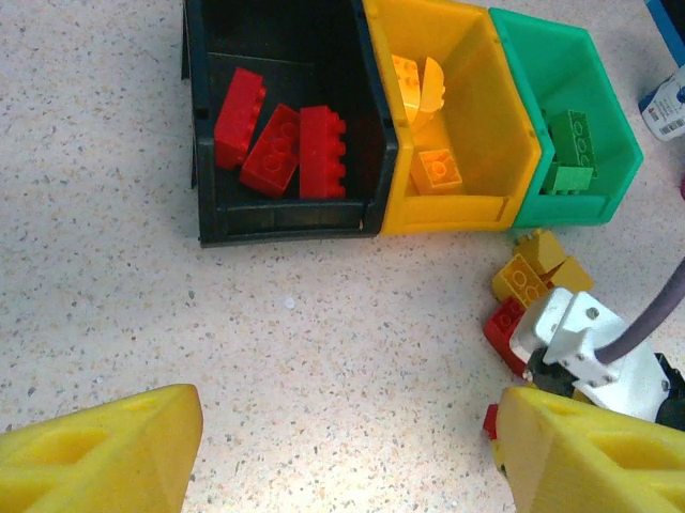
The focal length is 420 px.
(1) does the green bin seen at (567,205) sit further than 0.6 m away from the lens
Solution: No.
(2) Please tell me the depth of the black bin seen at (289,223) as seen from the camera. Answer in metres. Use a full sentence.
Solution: The camera's distance to the black bin seen at (289,223) comes out to 0.265 m.
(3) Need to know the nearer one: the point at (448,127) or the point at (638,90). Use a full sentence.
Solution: In the depth comparison of the point at (448,127) and the point at (638,90), the closer one is the point at (448,127).
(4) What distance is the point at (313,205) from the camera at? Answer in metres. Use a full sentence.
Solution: Judging by eye, the point at (313,205) is 0.264 m from the camera.
